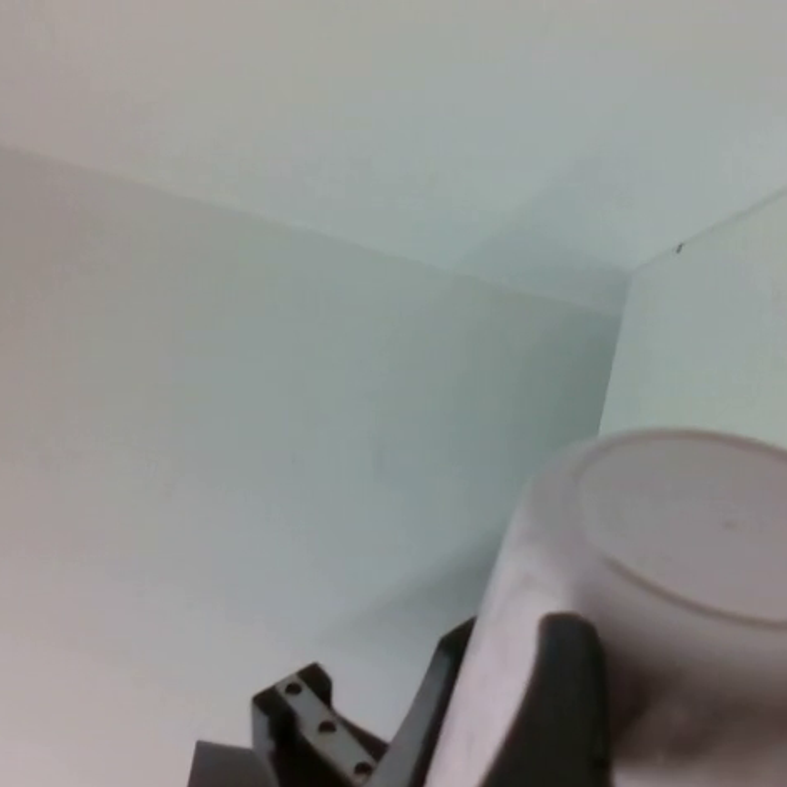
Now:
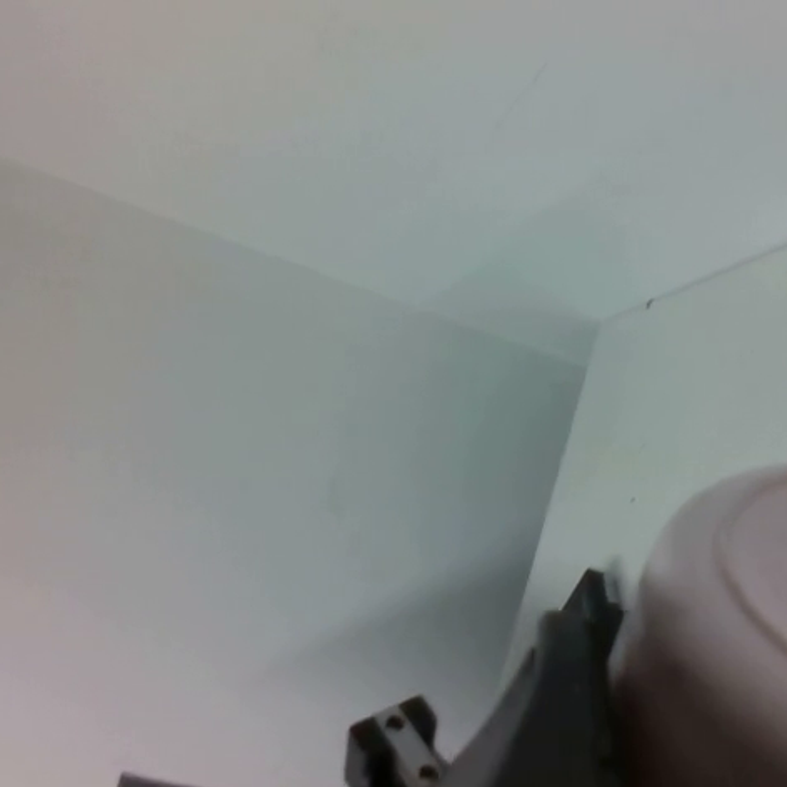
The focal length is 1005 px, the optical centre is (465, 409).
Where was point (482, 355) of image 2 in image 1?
[517, 313]
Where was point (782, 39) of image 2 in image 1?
out of view
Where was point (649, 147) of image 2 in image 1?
[665, 89]
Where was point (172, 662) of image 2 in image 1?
[237, 632]
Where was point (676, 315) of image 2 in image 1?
[706, 258]
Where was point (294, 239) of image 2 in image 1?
[322, 211]
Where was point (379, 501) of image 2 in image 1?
[425, 463]
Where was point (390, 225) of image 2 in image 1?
[415, 190]
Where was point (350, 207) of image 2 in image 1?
[374, 174]
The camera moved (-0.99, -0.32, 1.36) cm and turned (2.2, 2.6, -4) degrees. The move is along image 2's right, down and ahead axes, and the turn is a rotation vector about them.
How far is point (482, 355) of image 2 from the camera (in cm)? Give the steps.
Match in image 1: (517, 313)
Lens distortion: small
With the camera's turn undone = (517, 313) rotated by (-2.2, -2.6, 4) degrees = (476, 354)
Parallax in x = 476 − 482 = -6 px, too small to triangulate
Depth ≈ 168.3 cm
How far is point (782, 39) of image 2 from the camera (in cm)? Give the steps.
Match in image 1: out of view, so can't triangulate
Depth ≈ 66.1 cm
